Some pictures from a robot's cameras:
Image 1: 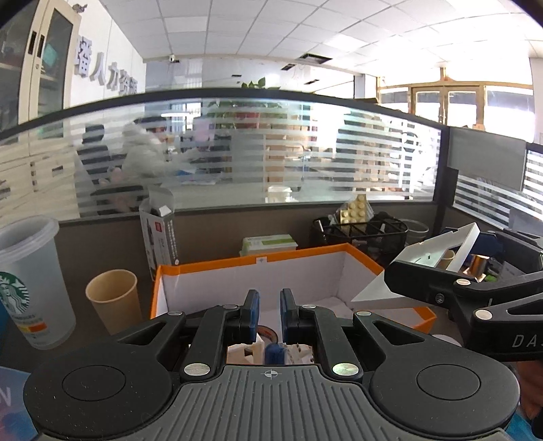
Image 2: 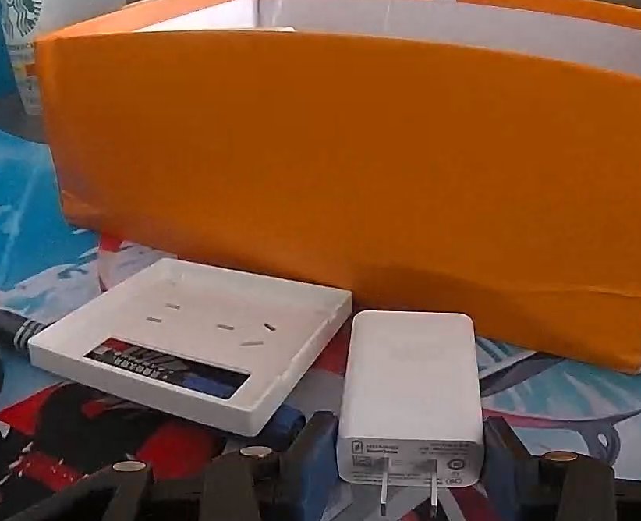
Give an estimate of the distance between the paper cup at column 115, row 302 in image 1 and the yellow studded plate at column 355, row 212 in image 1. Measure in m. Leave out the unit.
0.460
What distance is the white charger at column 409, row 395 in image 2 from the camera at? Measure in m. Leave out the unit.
0.141
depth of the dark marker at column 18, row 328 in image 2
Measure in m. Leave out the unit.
0.203
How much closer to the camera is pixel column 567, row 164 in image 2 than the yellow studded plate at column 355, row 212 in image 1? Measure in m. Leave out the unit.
0.356
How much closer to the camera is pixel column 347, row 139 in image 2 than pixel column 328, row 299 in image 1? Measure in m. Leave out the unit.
0.229
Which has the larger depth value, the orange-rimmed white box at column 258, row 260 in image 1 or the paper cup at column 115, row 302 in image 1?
orange-rimmed white box
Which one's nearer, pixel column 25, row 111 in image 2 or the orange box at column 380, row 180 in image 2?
orange box at column 380, row 180 in image 2
